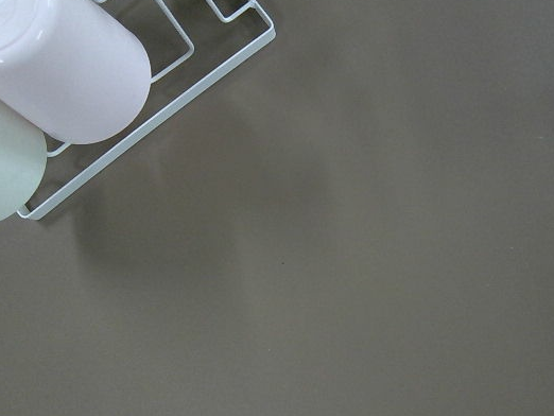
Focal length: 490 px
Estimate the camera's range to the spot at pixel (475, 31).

It's roughly 35.2 cm from the lens.

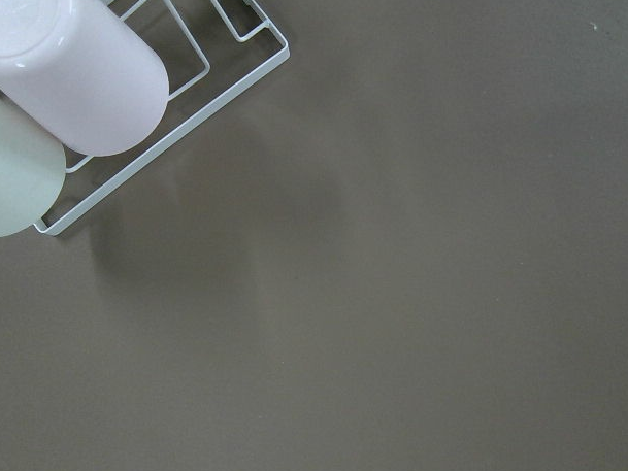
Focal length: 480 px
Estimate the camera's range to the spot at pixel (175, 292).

It's roughly 34.6 cm from the lens.

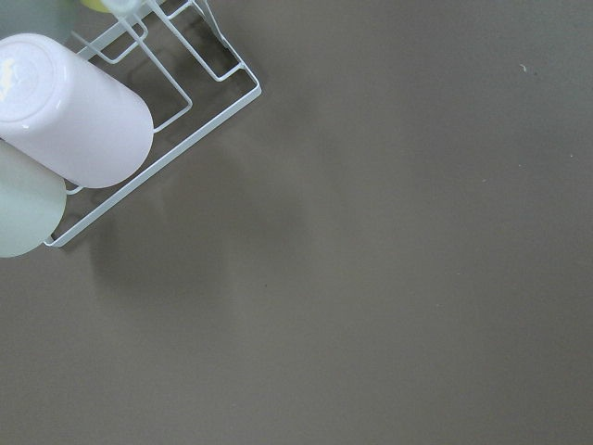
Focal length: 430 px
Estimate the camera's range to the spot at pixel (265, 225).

It's roughly 36.6 cm from the lens.

